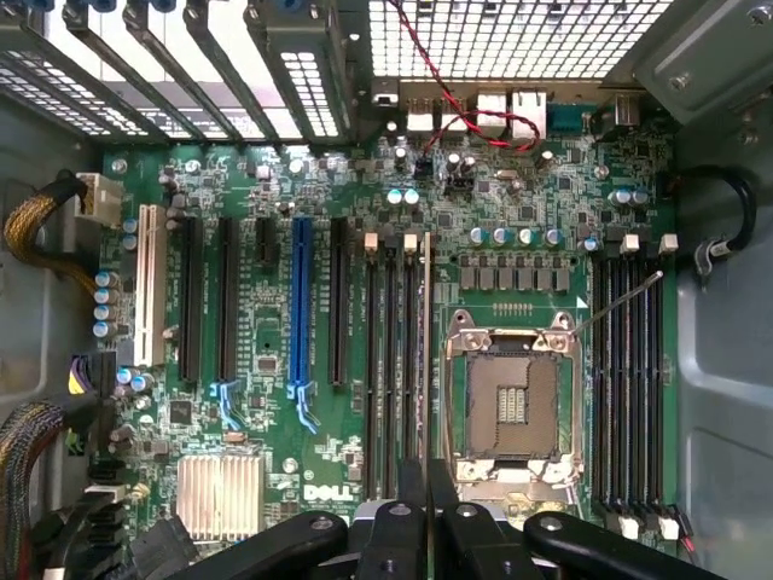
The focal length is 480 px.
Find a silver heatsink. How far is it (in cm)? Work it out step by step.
Location: (219, 494)
Edge pixels: (220, 453), (220, 540)
Size in pixels = 540 − 453 = 87 px
Real size ≈ 4.7 cm
Depth = focal length × real size / size in pixels = 480 × 4.7 / 87 = 25.9 cm
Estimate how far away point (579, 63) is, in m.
0.215
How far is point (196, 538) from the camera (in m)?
0.255
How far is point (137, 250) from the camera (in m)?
0.263
